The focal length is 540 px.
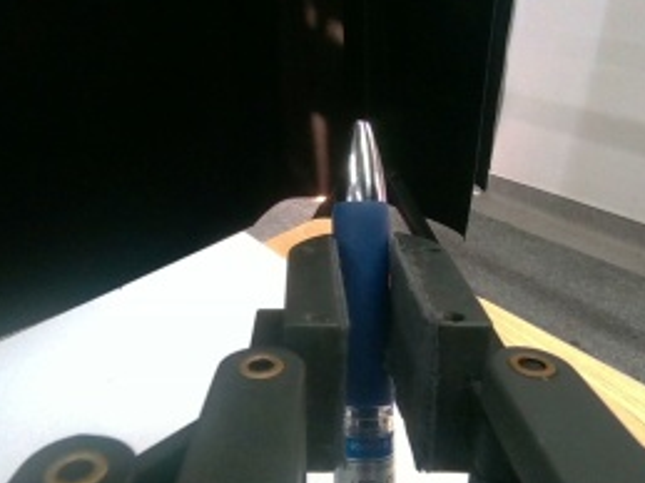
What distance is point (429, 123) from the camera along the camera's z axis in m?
1.249

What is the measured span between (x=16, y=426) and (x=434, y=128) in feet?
3.565

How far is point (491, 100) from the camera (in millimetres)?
1662

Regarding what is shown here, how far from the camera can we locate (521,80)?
1.599 m

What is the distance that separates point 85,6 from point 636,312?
1332 mm

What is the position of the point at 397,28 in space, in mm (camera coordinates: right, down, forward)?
(165, -470, 1204)

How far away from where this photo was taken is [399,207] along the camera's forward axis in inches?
56.32

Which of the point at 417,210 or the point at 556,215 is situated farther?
the point at 556,215

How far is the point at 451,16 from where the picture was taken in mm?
1088

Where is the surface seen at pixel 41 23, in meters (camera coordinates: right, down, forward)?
(-0.358, -0.278, 0.685)

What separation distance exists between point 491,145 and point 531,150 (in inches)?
5.32

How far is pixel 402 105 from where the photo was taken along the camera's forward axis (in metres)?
1.294

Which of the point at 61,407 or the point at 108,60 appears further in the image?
the point at 108,60

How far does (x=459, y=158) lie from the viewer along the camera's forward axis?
1.226 metres

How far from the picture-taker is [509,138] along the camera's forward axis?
1709 mm

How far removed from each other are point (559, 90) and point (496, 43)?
22.5 centimetres

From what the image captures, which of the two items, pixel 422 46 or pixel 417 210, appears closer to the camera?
pixel 422 46

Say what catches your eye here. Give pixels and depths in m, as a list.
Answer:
- blue pen [362, 262]: 0.094 m
- table [98, 364]: 0.372 m
